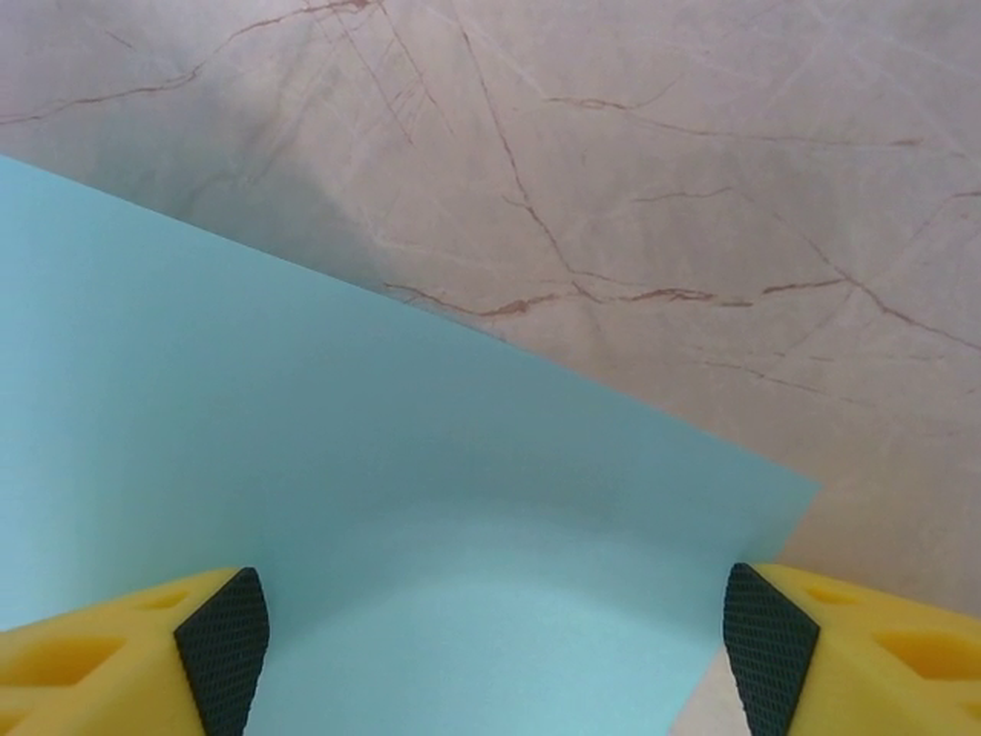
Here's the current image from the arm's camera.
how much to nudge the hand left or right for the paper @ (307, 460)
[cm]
2.9 centimeters to the left
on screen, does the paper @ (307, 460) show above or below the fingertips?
above
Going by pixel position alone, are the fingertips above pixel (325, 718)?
yes
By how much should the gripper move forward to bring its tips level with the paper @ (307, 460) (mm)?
11 millimeters
